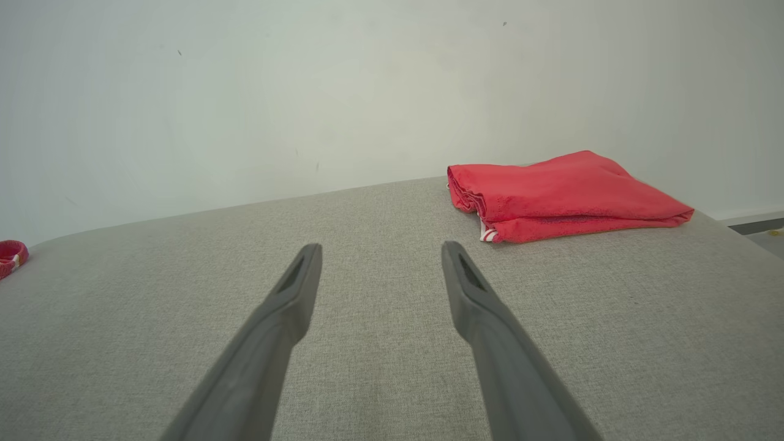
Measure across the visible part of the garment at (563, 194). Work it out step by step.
Real size ≈ 20.8 cm
Edge pixels: (455, 206), (650, 186)
Apparent size = √((650 − 455)² + (206 − 186)²) = 196 px
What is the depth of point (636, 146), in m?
0.605
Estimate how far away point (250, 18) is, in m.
0.496
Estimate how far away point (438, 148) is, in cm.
60.7
